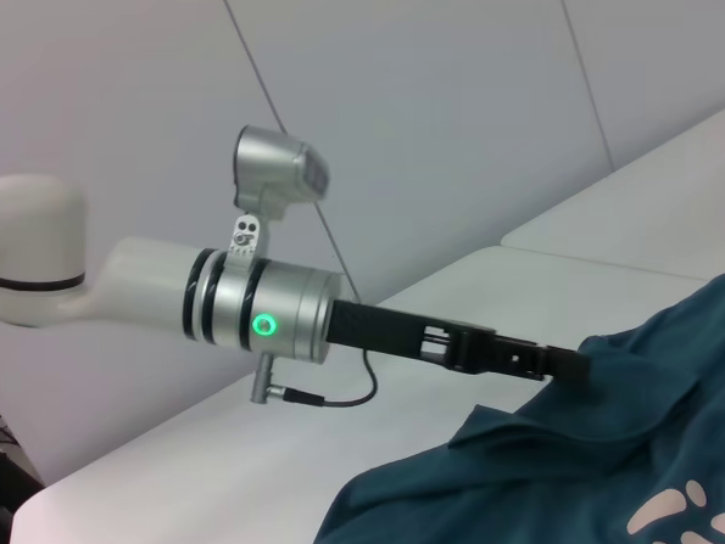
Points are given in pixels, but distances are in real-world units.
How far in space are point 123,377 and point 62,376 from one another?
61mm

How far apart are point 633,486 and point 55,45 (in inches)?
25.36

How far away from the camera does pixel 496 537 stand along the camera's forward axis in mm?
407

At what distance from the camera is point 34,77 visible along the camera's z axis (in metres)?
0.727

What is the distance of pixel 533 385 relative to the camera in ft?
1.824

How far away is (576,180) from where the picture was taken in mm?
971

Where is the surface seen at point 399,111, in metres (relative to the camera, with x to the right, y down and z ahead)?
(0.043, -0.189, 0.869)

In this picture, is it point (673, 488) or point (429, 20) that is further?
point (429, 20)

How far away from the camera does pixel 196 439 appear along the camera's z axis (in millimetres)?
727

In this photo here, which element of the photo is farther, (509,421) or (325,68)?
(325,68)

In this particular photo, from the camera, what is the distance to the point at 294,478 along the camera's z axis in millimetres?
577

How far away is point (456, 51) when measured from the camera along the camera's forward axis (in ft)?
2.877

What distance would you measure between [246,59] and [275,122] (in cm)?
7.2

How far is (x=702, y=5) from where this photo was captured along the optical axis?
0.972m

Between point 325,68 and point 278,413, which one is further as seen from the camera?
point 325,68

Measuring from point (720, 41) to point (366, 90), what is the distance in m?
0.509

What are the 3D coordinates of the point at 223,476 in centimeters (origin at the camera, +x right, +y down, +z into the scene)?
(-11.8, 17.4, 63.2)

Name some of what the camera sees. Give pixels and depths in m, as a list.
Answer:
- shirt [617,459]: 0.425 m
